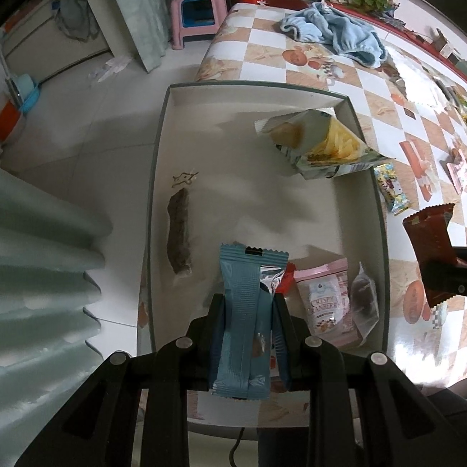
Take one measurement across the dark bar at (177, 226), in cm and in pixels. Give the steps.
Actual span ≈ 6.9 cm
Edge pixels: (176, 192), (179, 275)
Apparent span = sqrt((179 - 176)^2 + (275 - 192)^2) = 83 px
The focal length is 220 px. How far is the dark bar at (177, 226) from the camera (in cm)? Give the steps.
Depth = focal length * actual span / apparent span = 220 * 6.9 / 83 = 18.3 cm
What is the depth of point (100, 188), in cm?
75.6
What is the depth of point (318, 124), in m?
0.152
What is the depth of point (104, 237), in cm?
72.9
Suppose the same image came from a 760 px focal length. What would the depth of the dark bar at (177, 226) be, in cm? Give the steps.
Depth = focal length * actual span / apparent span = 760 * 6.9 / 83 = 63.2 cm
